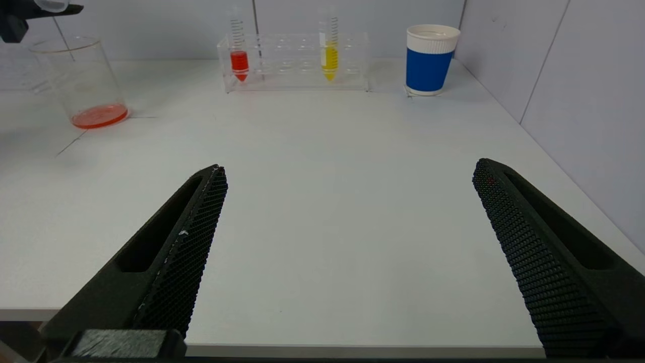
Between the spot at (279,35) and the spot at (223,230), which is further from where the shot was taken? The spot at (279,35).
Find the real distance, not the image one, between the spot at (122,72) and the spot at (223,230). Roughly 51.8 cm.
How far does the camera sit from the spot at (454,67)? Roughly 62.4 cm.
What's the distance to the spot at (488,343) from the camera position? Roughly 21.2 cm.
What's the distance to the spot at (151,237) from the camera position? Roughly 8.9 cm.
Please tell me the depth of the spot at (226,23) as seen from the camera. Roughly 64.2 cm.
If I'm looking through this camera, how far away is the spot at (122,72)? Roughly 63.0 cm.
